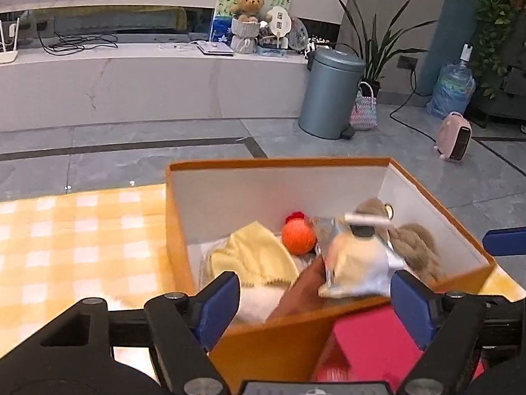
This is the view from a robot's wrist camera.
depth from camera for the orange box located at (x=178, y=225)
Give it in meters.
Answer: 0.289 m
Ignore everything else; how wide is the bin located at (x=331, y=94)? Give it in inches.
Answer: 9.5 in
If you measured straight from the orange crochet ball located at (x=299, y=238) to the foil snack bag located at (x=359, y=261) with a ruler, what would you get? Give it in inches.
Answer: 5.9 in
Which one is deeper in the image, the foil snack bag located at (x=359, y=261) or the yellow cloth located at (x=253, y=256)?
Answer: The yellow cloth
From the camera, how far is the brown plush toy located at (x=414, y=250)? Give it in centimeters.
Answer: 36.9 cm
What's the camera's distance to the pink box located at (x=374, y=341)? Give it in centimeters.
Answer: 23.3 cm
